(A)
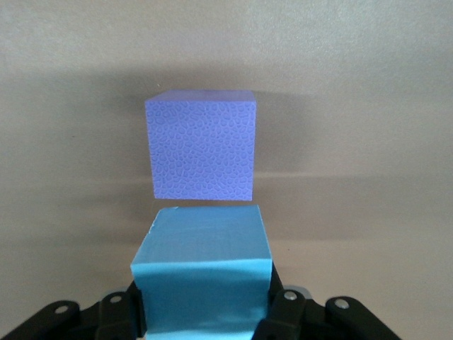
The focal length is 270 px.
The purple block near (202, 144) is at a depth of 16.4 cm.
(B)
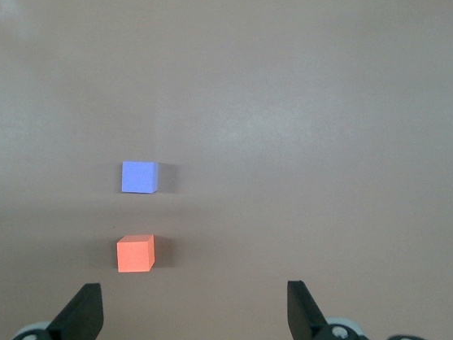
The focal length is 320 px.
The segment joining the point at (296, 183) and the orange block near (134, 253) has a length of 36.5 cm.
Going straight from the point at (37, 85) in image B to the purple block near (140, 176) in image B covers 30.7 cm.
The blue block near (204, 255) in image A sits 12.2 cm from the camera.
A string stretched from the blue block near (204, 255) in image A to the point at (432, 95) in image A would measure 20.3 cm.
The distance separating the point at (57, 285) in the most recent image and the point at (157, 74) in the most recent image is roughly 51.3 cm.
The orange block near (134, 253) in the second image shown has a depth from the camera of 61.7 cm.
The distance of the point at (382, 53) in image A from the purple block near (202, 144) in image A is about 14.4 cm.
